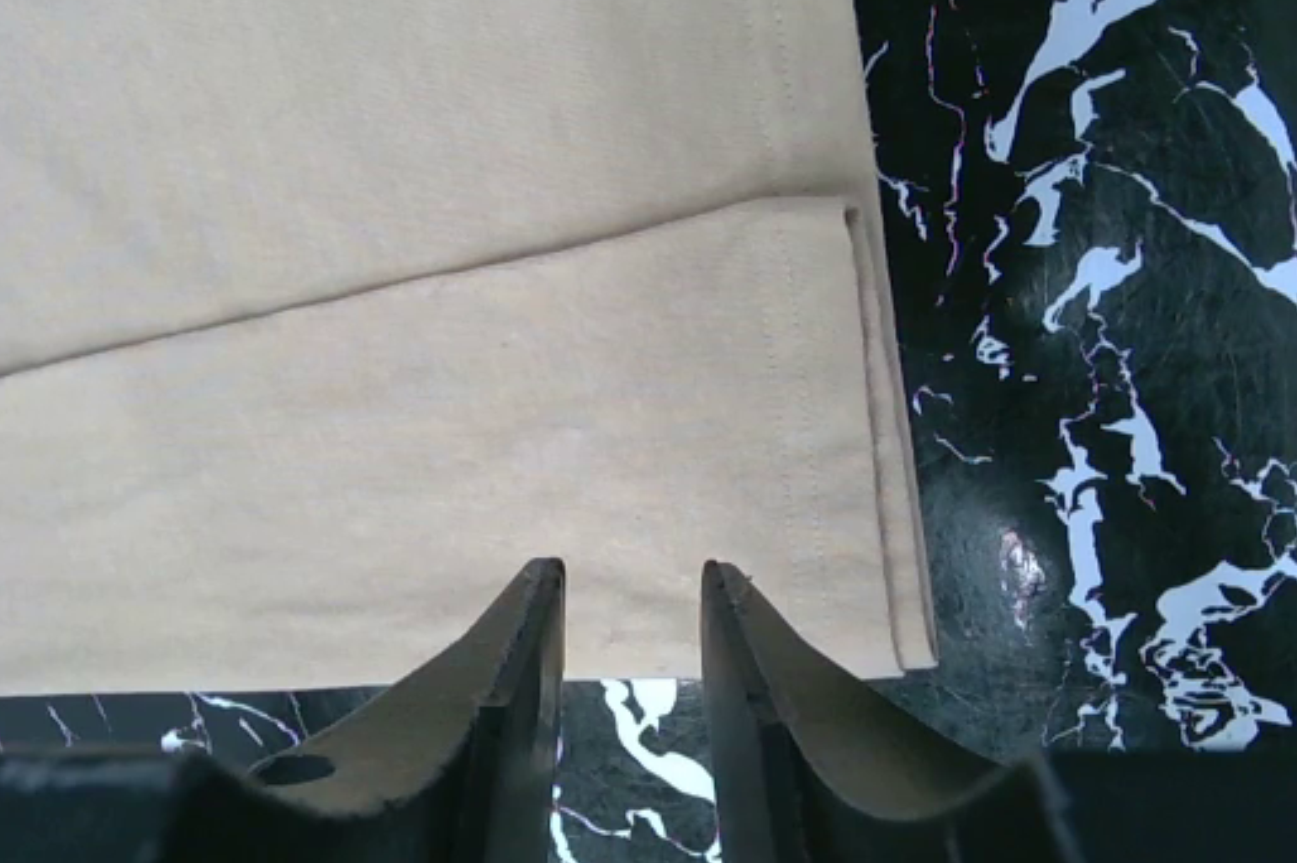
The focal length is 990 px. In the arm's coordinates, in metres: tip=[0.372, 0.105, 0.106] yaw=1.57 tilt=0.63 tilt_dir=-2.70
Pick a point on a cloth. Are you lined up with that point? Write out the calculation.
Cloth: pixel (167, 92)
Spot straight below the gripper: (749, 426)
Gap right in the picture ~ -0.150 m
Gap up in the picture ~ 0.078 m
Picture right, in the arm's axes = (cos(yaw), sin(yaw)) = (cos(1.57), sin(1.57)) = (0.001, 1.000)
Picture up, in the arm's axes = (-sin(yaw), cos(yaw)) = (-1.000, 0.001)
Move = gap right * picture right + gap up * picture up = -0.150 * (0.001, 1.000) + 0.078 * (-1.000, 0.001) = (-0.078, -0.150) m
Goal = tip + move = (0.372, 0.105) + (-0.078, -0.150) = (0.294, -0.045) m
Length of the move = sqrt((-0.078)**2 + (-0.150)**2) = 0.169 m
Lined up (within 0.02 m)? 0.169 >= 0.02, so no
